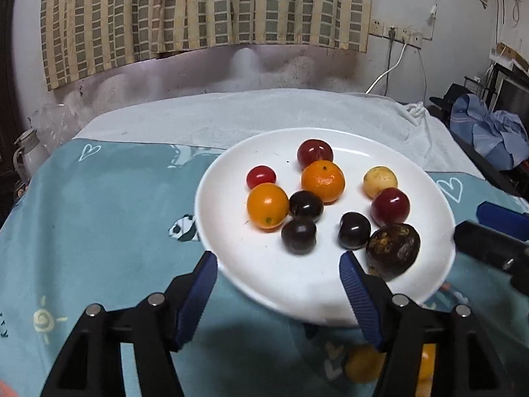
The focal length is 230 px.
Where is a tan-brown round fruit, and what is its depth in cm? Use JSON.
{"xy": [378, 178], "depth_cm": 22.4}
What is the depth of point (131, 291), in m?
0.15
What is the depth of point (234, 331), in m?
0.14
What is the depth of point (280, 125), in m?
0.39
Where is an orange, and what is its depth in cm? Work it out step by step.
Location: (322, 177)
Edges: (305, 168), (342, 191)
Size in the image = sqrt((342 - 305)**2 + (191 - 168)**2) = 44 px
Actual size ~ 4.4 cm
Depth = focal length * actual size / size in the image = 230 * 4.4 / 44 = 23.0 cm
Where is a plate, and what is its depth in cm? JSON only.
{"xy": [301, 287], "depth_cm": 16.6}
